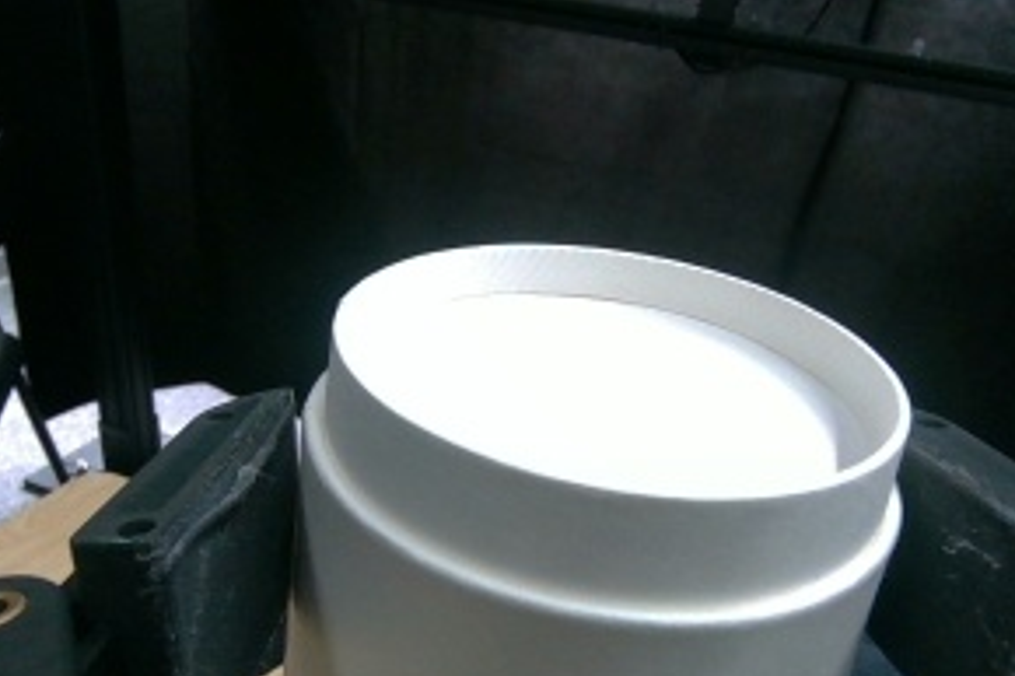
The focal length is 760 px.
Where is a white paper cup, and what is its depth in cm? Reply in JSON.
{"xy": [670, 635], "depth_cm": 6.5}
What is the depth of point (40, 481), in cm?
156.6
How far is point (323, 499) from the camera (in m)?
0.077
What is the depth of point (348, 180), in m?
1.321
